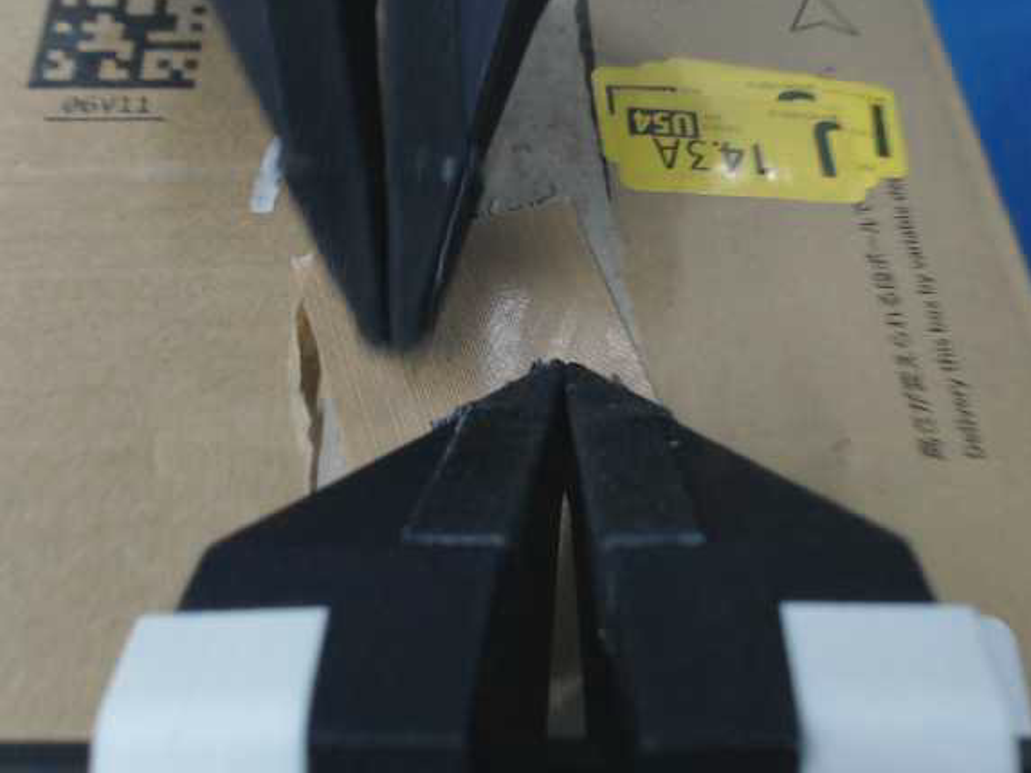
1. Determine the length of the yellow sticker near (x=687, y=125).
Roughly 6.0 centimetres at its longest.
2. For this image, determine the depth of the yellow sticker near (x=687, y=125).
Looks like 22.1 centimetres.
